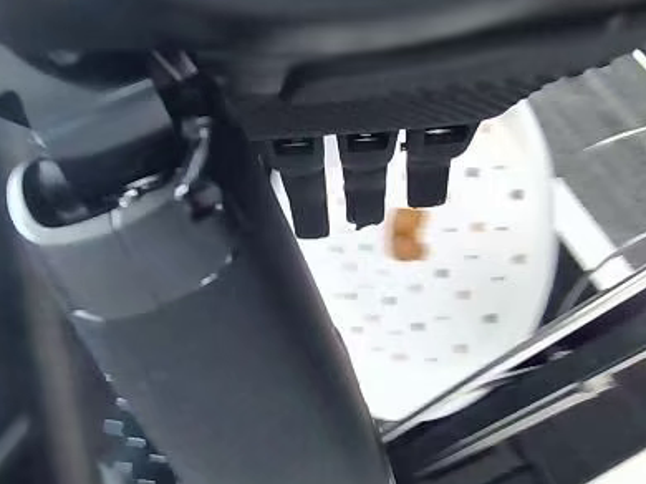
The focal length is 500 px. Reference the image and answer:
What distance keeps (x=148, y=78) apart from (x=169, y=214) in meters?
0.013

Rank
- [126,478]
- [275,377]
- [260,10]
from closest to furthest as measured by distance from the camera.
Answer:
[260,10] < [275,377] < [126,478]

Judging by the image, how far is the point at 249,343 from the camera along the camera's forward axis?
0.061 metres

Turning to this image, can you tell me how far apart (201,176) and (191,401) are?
0.030 metres

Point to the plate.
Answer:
(479, 285)

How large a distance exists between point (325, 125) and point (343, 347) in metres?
0.034

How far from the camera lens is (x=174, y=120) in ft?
0.171

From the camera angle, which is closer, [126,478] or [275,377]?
[275,377]

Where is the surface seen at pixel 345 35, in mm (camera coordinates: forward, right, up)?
(47, 2, 19)

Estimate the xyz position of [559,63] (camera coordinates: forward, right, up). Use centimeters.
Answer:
(5.3, 2.4, 1.8)

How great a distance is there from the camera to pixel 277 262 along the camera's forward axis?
0.061 meters

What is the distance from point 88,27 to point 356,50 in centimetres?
2.4

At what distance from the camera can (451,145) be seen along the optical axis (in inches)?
5.24

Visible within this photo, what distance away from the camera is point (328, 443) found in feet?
0.244

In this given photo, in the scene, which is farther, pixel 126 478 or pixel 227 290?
pixel 126 478

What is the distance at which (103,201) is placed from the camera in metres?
0.053

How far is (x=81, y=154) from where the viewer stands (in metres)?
0.050

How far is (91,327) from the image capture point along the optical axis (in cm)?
5.5
